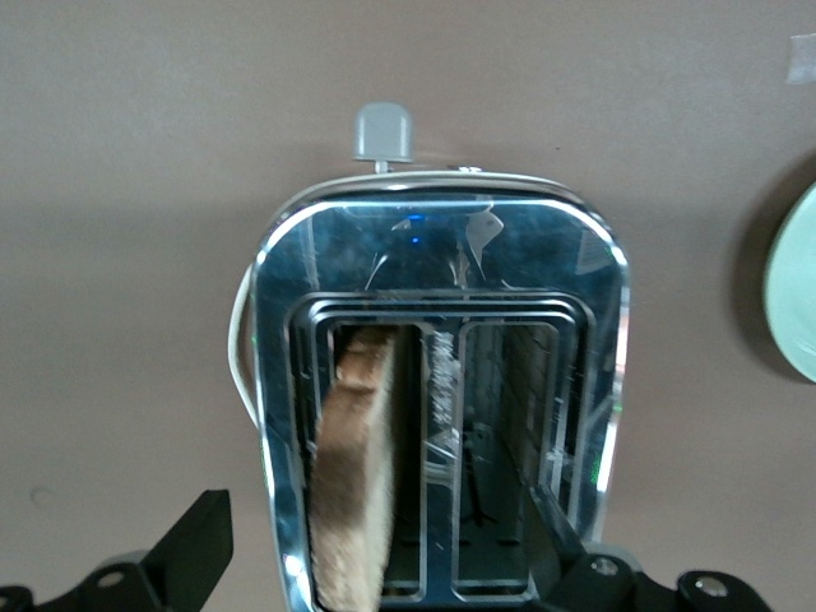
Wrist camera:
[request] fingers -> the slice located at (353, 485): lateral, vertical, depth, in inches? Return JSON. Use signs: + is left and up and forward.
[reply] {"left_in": 0.4, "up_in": 0.2, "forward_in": 0.0}
